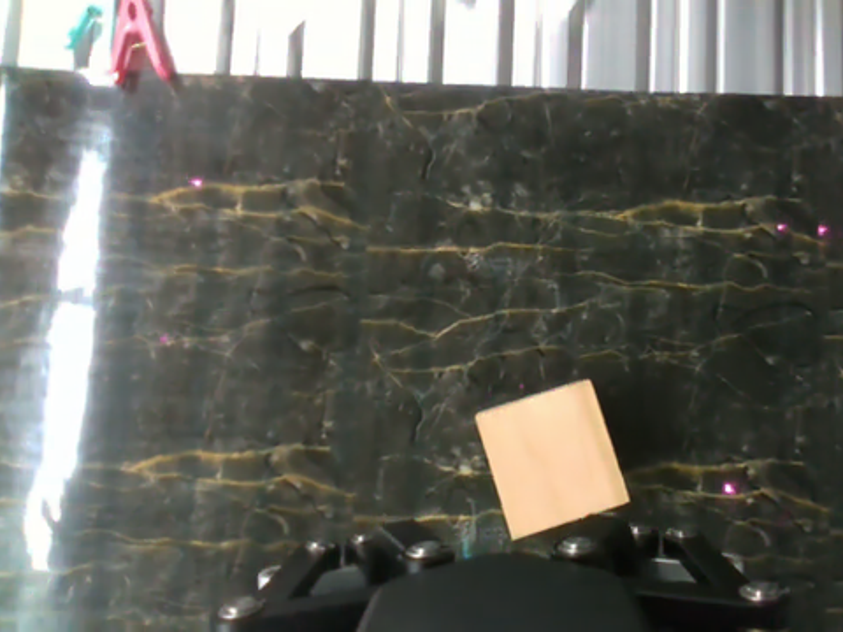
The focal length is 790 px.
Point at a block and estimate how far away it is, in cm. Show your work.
Position in the image: (543, 436)
Edges: (532, 397), (571, 519)
Size in pixels = √((571 − 532)² + (519 − 397)²) = 128 px
Physical size ≈ 6.0 cm
Depth = focal length × physical size / size in pixels = 790 × 6.0 / 128 = 37.0 cm
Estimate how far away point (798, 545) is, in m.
0.436
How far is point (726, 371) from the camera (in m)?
0.446
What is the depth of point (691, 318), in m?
0.449
